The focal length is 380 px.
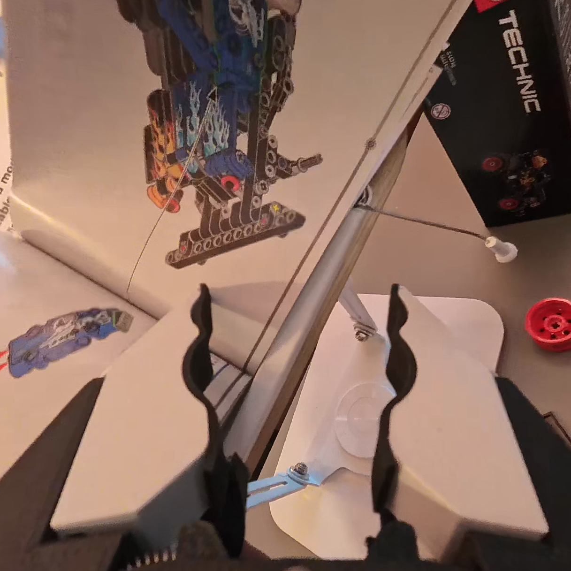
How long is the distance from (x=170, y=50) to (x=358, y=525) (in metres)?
0.306

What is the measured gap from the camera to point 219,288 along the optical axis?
0.478 feet

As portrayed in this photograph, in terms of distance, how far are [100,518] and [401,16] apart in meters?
0.137

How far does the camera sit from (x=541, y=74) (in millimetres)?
197

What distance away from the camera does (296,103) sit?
0.130 metres

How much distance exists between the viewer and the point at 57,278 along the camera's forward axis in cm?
16.0

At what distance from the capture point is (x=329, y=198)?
0.449 ft

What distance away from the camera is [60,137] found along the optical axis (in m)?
0.159

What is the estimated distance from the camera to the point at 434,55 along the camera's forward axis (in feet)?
0.369

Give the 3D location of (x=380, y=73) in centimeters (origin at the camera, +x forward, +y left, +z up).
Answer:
(11.9, -2.9, 6.1)

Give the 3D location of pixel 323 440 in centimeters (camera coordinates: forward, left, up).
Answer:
(31.8, -3.4, -14.0)

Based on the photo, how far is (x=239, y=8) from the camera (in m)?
0.125

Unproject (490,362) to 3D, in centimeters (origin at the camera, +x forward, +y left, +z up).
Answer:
(25.8, -14.7, -5.7)

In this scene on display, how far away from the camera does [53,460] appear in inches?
2.70
